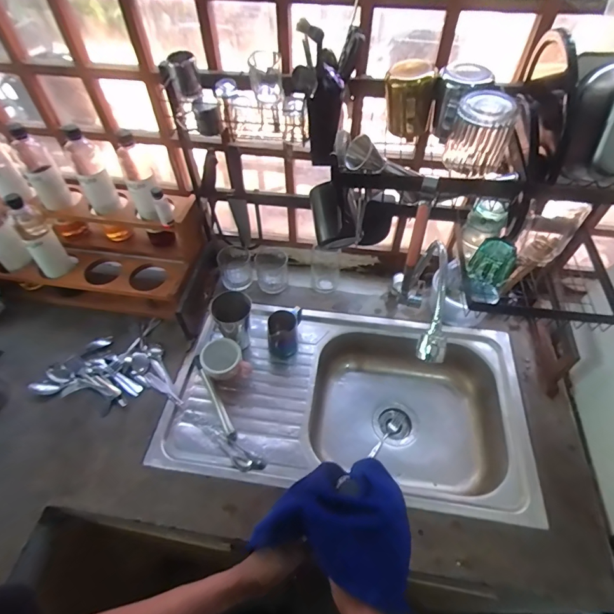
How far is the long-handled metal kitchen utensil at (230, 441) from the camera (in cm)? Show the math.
Edge pixels: (193, 360), (262, 469)
Real size ~ 27.6 cm
Size in pixels = sqrt((262 - 193)**2 + (469 - 360)**2) = 129 px
Focal length ~ 380 px
Distance = focal length * real size / size in pixels = 380 * 27.6 / 129 = 81.3 cm
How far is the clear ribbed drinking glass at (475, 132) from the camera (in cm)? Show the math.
Edge pixels: (495, 89), (466, 175)
Real size ~ 13.4 cm
Size in pixels = sqrt((495 - 466)**2 + (175 - 89)**2) = 91 px
Distance = focal length * real size / size in pixels = 380 * 13.4 / 91 = 56.0 cm
